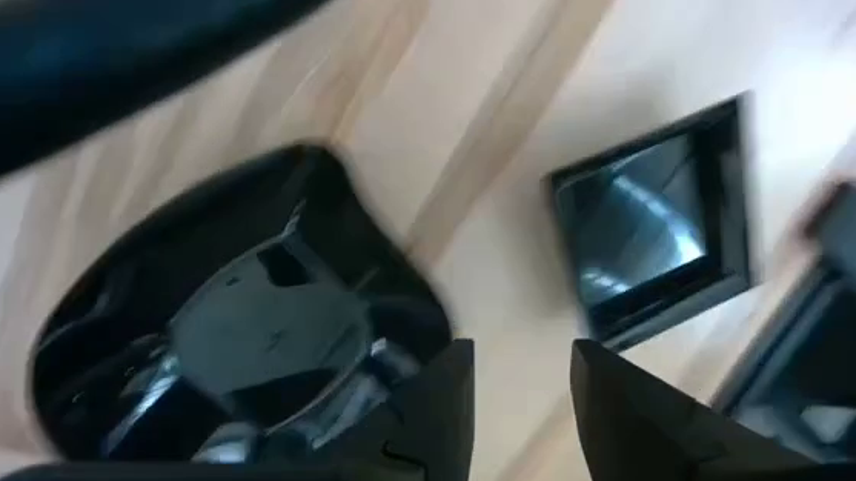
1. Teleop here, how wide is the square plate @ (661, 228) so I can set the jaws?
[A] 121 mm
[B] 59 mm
B
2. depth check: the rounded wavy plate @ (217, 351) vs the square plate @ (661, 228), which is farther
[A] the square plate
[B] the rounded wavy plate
A
